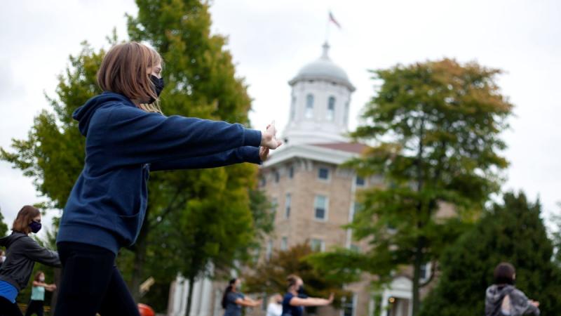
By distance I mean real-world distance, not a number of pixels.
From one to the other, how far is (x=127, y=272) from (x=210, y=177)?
52.0 feet

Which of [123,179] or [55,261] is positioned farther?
[55,261]

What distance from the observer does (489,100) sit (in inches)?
1356

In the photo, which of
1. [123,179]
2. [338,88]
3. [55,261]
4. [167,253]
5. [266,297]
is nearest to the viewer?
[123,179]

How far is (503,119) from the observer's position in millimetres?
35594

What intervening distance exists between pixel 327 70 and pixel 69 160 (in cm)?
5366

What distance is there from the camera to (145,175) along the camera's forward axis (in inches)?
145

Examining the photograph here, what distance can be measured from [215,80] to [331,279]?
49.6ft

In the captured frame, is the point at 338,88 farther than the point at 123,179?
Yes

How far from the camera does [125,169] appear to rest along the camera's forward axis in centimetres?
355

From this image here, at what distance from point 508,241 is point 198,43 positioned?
10271mm

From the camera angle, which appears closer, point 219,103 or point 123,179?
point 123,179

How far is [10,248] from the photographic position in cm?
740

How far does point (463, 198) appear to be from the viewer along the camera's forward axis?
112 ft

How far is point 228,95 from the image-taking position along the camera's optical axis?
79.4 ft

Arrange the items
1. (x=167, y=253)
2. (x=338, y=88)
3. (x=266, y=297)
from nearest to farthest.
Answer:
1. (x=167, y=253)
2. (x=266, y=297)
3. (x=338, y=88)

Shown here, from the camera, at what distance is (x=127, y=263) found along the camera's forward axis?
35969mm

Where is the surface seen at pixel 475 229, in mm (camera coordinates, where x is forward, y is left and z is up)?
(24422, -5602, -2042)

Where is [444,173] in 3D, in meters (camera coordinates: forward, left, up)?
(36.09, -6.97, -0.64)

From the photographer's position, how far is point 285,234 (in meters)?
60.7

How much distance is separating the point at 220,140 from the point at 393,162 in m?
33.1

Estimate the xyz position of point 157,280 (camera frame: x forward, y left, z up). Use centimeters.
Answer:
(3938, 569, -566)

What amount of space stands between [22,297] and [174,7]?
475 inches
